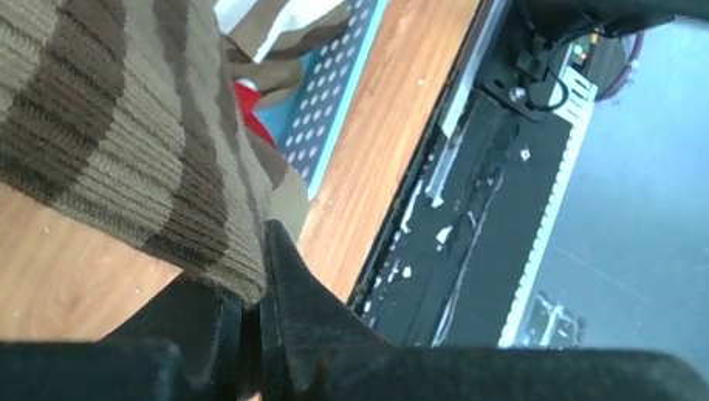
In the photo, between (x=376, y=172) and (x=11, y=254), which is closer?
(x=11, y=254)

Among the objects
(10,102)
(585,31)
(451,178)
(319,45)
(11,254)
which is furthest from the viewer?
(585,31)

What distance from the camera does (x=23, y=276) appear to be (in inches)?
15.62

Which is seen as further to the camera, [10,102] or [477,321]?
[477,321]

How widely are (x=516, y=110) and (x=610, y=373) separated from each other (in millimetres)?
570

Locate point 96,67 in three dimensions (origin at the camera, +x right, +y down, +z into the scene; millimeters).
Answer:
(-28, -14, 69)

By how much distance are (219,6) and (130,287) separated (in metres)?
0.192

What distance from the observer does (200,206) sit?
3.33 inches

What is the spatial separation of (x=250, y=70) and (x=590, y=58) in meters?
0.348

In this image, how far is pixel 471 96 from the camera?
0.572m

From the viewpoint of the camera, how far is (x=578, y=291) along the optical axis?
0.601m

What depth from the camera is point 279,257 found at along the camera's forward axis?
0.114m

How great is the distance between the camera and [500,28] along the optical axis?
1.924 ft

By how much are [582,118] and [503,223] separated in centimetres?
13.5

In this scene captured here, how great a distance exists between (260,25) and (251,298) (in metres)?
0.353

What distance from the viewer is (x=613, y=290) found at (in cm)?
62.0

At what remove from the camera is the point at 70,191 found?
0.070 meters

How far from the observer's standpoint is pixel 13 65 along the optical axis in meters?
0.060

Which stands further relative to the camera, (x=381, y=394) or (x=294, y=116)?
(x=294, y=116)

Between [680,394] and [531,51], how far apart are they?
592 mm

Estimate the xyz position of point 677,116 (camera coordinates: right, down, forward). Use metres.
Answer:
(0.306, -0.082, 0.683)

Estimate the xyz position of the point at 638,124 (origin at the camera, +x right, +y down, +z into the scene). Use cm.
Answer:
(26.1, -7.2, 65.8)

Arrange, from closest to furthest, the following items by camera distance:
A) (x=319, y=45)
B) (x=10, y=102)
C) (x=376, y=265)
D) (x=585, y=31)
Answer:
(x=10, y=102), (x=319, y=45), (x=376, y=265), (x=585, y=31)
